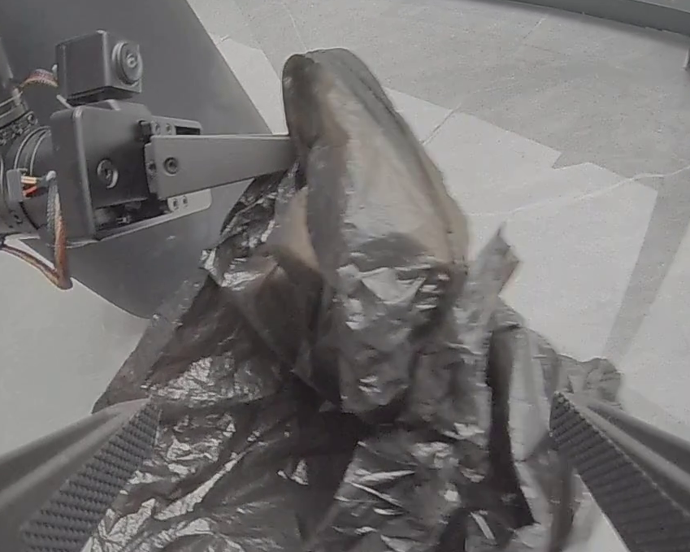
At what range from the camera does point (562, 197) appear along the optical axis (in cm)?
44.3

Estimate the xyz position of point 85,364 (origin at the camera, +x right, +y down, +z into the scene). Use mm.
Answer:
(-399, 150, 597)

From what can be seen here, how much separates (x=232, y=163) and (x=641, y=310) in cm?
38.8

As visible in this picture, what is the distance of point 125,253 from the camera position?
15.99 inches

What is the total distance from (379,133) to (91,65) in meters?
0.144

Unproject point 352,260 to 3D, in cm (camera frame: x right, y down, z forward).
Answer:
(0.2, -0.5, 12.8)

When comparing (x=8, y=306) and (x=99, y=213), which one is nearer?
(x=99, y=213)

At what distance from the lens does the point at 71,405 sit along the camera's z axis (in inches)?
22.41

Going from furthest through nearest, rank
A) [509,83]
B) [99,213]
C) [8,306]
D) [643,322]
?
[8,306] → [509,83] → [643,322] → [99,213]

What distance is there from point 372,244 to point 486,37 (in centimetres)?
68.3

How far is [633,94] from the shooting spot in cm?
46.1

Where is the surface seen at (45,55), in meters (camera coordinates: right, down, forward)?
(-0.228, -0.154, 0.243)

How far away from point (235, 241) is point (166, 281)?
31.8 cm

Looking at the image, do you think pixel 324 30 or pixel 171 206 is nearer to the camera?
pixel 171 206

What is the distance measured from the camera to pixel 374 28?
2.527 feet

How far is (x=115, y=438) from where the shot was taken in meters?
0.079

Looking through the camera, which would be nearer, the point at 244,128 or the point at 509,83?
the point at 244,128

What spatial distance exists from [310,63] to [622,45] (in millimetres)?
629

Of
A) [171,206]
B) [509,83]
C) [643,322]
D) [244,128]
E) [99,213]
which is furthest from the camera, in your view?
[509,83]

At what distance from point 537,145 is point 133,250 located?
493 mm

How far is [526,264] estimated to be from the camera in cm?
42.7

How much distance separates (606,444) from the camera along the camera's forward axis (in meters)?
0.077

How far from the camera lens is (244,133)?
44.9 cm
